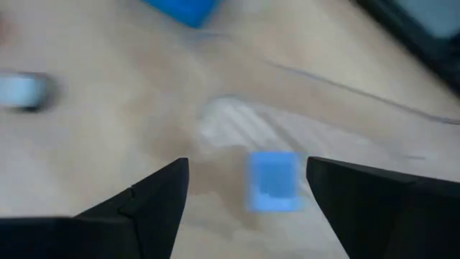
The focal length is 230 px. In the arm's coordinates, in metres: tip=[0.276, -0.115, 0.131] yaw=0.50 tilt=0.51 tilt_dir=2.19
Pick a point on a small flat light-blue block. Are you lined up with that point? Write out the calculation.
Small flat light-blue block: pixel (273, 182)
Going straight down, the gripper lands at: (248, 165)
Gap right in the picture ≈ 0.024 m
Gap up in the picture ≈ -0.017 m
Picture right, in the arm's axes = (cos(yaw), sin(yaw)) = (cos(0.50), sin(0.50)) = (0.878, 0.479)
Picture up, in the arm's axes = (-sin(yaw), cos(yaw)) = (-0.479, 0.878)
Move = gap right * picture right + gap up * picture up = 0.024 * (0.878, 0.479) + (-0.017) * (-0.479, 0.878) = (0.029, -0.003) m
Goal = tip + move = (0.276, -0.115) + (0.029, -0.003) = (0.305, -0.118) m
Length of the move = sqrt(0.029^2 + (-0.003)^2) = 0.029 m
Lined up (within 0.02 m)? 0.029 >= 0.02, so no
